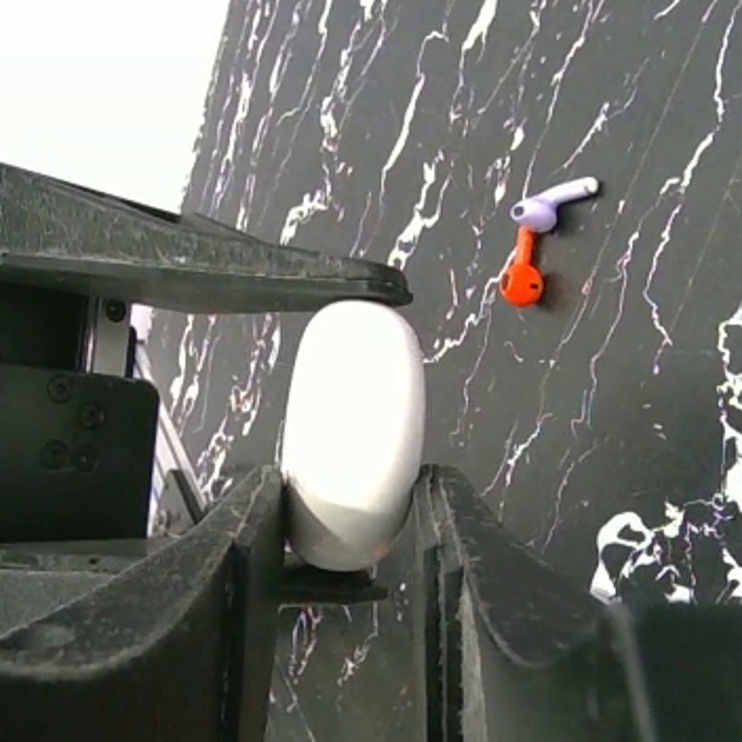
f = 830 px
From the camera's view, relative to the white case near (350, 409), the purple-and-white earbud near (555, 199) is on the right.
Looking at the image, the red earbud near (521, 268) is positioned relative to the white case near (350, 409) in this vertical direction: up.
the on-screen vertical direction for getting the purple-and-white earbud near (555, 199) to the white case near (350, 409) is down
